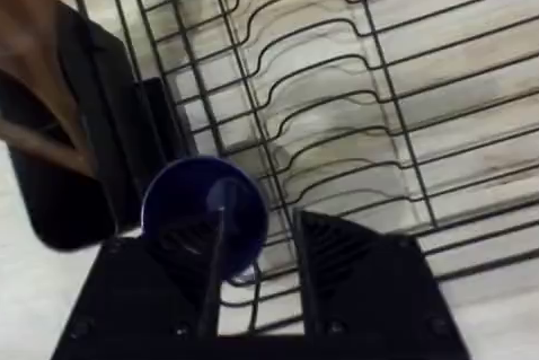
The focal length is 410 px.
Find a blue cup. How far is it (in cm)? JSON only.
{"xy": [200, 187], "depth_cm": 27.0}
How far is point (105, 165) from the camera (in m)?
0.245
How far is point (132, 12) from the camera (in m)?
0.366
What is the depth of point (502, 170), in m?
0.337
